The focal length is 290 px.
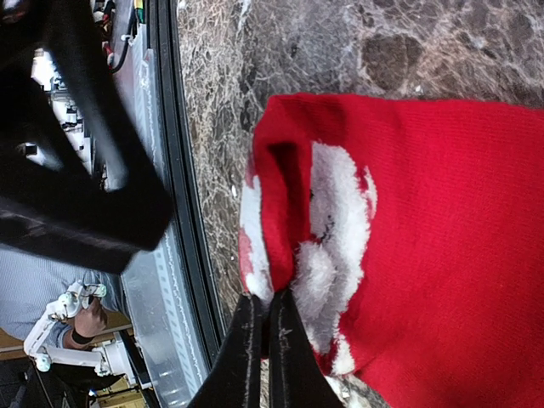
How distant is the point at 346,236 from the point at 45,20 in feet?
0.308

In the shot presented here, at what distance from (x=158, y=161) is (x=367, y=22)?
0.195m

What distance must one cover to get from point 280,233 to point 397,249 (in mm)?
29

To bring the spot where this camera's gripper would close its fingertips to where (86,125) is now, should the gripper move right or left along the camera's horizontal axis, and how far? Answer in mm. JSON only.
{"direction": "left", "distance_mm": 43}

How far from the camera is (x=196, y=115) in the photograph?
0.520 ft

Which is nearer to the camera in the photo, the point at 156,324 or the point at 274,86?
the point at 274,86

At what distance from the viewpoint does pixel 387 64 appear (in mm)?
63

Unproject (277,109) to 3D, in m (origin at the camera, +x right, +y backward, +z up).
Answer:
(0.004, -0.081, 0.027)

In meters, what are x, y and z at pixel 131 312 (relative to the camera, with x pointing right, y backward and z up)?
(-0.271, -0.529, -0.221)

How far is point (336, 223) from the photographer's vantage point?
0.251 feet

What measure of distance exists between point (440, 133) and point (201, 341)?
21.0cm

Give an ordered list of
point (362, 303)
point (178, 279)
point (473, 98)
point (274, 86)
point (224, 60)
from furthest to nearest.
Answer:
point (178, 279) > point (224, 60) > point (274, 86) > point (362, 303) > point (473, 98)

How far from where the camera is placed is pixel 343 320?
76 mm

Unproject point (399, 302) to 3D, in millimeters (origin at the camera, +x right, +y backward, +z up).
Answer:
(32, -61, -23)

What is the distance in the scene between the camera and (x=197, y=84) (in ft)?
0.506

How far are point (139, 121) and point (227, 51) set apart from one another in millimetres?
176

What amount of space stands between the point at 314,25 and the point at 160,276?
245 mm

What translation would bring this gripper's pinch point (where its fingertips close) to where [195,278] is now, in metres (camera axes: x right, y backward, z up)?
(-0.047, -0.109, -0.020)

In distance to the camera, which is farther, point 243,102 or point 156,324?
point 156,324

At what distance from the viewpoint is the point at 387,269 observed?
6.4 centimetres

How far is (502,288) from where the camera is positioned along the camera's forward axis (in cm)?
4.2

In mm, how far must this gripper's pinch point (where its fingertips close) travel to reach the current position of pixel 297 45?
84

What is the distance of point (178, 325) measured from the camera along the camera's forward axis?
0.775 ft

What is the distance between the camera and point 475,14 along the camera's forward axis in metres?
0.042

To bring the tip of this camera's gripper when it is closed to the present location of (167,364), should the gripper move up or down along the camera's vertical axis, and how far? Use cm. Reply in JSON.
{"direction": "down", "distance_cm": 17.5}

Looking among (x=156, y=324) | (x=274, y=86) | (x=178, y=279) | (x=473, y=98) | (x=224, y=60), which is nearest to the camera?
(x=473, y=98)

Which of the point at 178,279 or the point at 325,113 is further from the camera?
the point at 178,279
